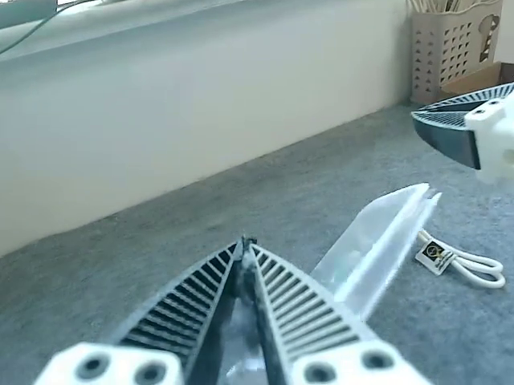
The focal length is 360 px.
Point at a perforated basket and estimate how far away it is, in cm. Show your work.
Pixel: (454, 43)
Edges: (412, 51), (494, 52)
Size in the image = √((494 − 412)² + (52 − 51)²) = 82 px
Physical size ≈ 15.5 cm
Distance from the camera = focal length × physical size / size in the image = 360 × 15.5 / 82 = 68.0 cm
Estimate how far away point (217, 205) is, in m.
0.529
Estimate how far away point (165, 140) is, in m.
0.543
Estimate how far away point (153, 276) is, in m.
0.417
